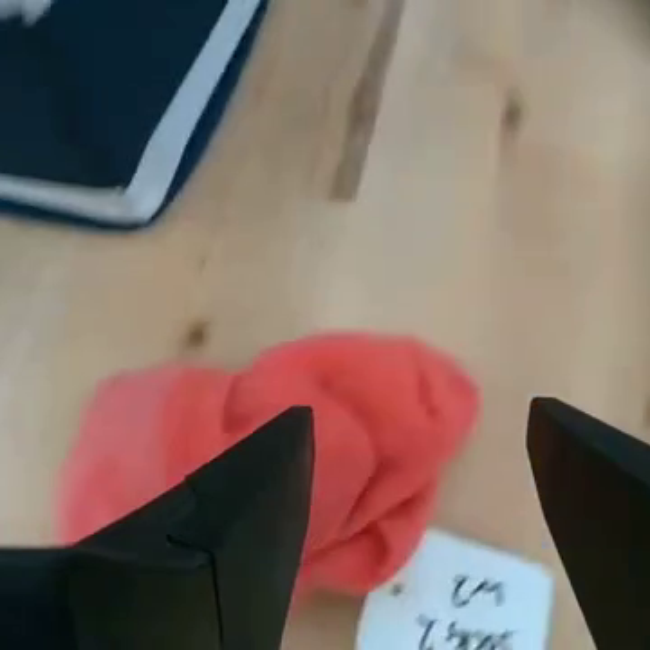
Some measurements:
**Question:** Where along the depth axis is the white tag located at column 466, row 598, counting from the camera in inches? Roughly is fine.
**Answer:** 6

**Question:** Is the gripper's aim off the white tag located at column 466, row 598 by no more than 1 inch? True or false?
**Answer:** false

